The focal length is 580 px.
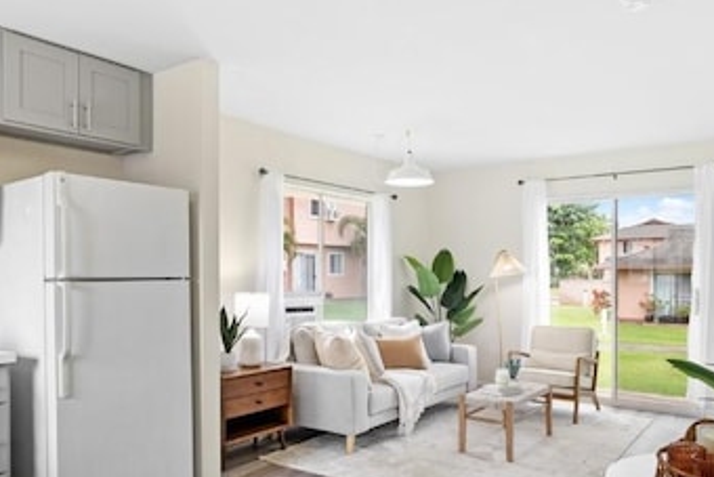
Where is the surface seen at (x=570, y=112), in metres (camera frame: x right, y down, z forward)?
(1.55, -0.90, 4.26)

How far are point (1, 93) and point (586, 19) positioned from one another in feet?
9.08

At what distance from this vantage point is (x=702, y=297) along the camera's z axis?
490 centimetres

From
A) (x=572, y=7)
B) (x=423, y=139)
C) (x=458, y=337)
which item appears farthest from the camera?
(x=458, y=337)

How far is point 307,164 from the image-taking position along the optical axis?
521 centimetres

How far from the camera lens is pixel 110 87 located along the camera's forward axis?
3.30 metres

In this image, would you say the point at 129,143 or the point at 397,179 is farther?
the point at 397,179

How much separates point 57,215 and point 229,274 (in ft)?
6.04

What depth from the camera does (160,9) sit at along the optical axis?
2.67 metres

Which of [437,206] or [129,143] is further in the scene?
[437,206]

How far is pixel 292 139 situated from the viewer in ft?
16.7

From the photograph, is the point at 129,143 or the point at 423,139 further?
the point at 423,139

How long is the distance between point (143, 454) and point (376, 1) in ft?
7.91

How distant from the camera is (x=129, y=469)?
2.81 metres

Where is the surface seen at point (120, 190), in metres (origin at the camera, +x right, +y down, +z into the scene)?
(-1.15, -0.23, 2.89)

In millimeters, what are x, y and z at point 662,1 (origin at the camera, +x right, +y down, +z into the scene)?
(1306, -1006, 2530)

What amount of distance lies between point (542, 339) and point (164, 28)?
4.09 metres

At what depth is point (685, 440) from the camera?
1.56m

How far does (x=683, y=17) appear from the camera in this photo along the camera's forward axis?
2684mm

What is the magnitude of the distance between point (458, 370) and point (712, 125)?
111 inches

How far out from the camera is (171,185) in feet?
11.1

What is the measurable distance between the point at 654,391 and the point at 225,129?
448cm

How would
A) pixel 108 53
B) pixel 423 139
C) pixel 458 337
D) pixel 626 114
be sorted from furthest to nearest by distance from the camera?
pixel 458 337 → pixel 423 139 → pixel 626 114 → pixel 108 53
